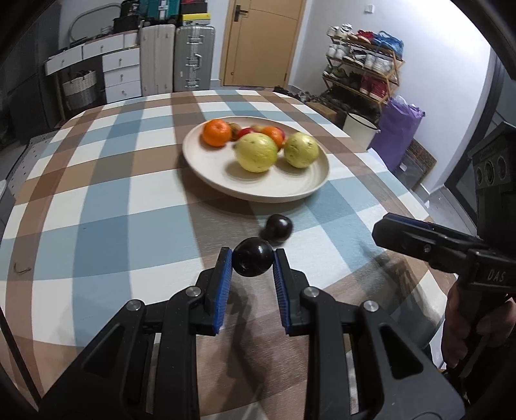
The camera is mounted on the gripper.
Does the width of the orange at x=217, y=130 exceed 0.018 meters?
yep
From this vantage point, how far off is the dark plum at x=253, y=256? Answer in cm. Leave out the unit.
11.9
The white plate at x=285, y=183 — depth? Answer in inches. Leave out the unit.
10.2
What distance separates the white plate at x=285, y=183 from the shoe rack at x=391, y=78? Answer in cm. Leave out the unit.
170.2
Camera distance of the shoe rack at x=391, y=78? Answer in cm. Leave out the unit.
109.0
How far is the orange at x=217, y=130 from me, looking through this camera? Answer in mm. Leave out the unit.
282
